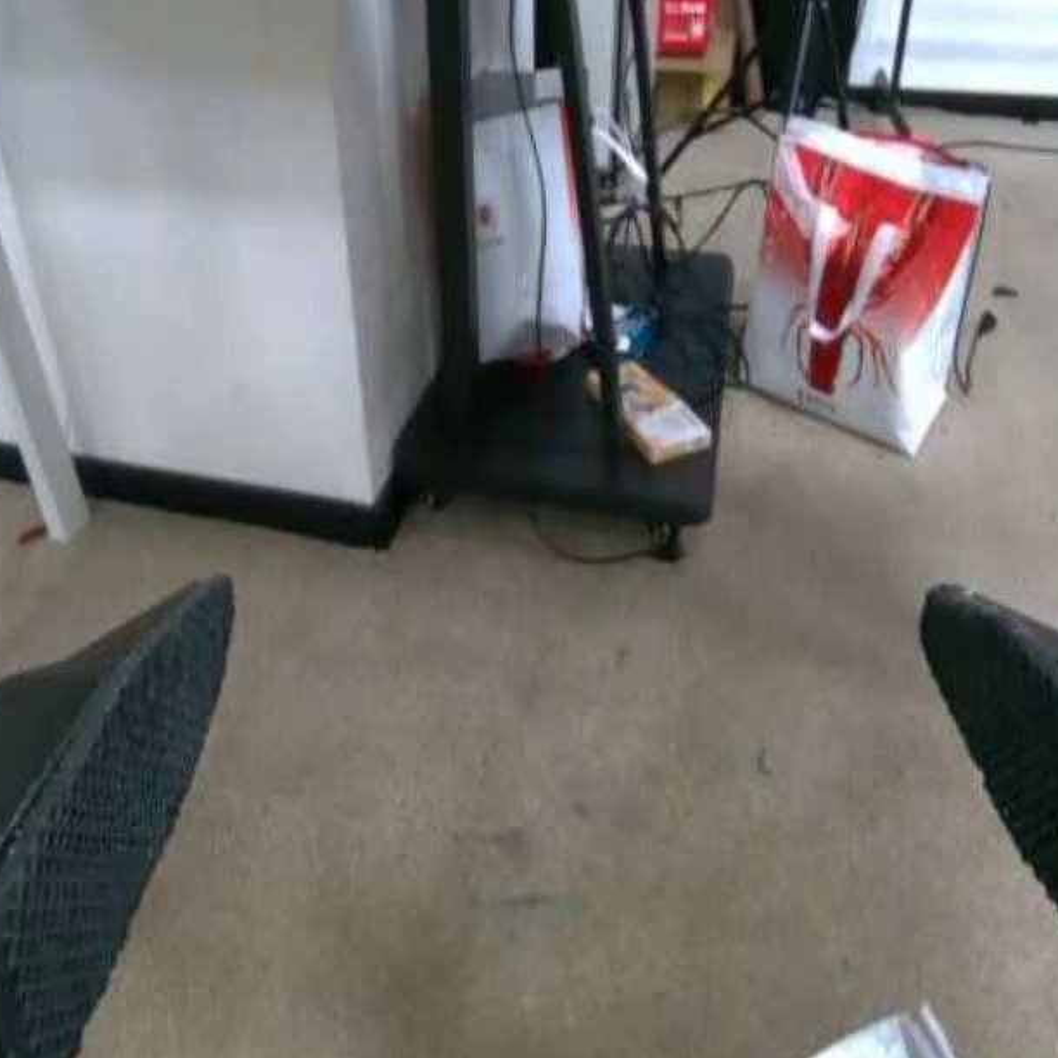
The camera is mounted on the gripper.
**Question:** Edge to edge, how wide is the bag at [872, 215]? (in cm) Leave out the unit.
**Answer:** 29.0

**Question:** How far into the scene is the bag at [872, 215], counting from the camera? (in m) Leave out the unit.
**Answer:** 1.153

